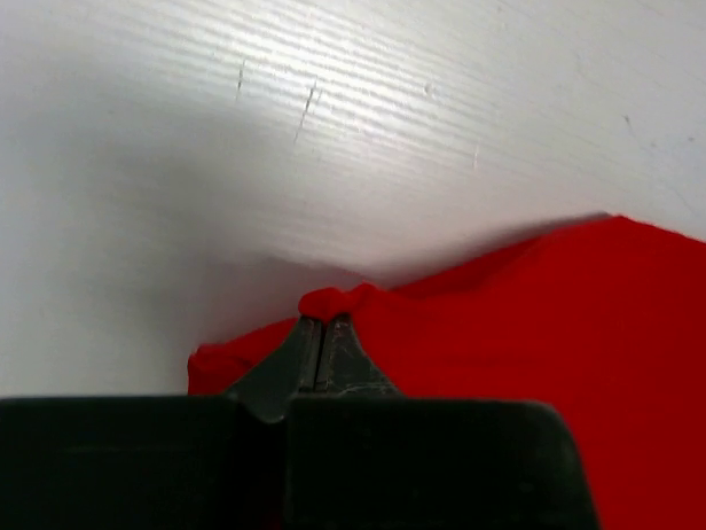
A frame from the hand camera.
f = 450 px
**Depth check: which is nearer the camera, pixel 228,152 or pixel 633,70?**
Pixel 228,152.

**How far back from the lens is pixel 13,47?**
0.136 metres.

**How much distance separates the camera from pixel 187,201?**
0.162 metres.

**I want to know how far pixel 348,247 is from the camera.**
0.182 metres.

